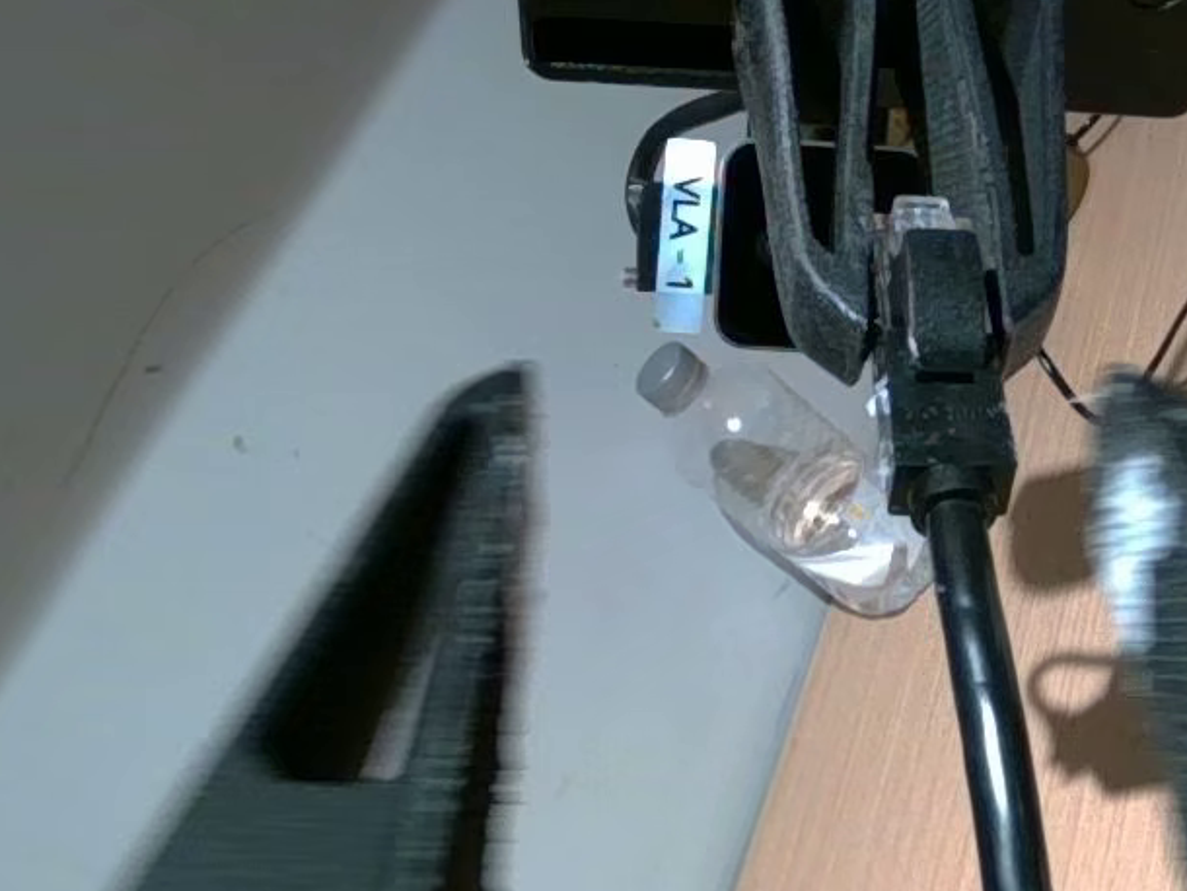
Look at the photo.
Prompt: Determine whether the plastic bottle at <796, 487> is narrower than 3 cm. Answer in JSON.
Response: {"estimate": false}

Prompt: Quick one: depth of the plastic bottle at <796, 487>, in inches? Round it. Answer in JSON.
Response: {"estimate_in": 25}

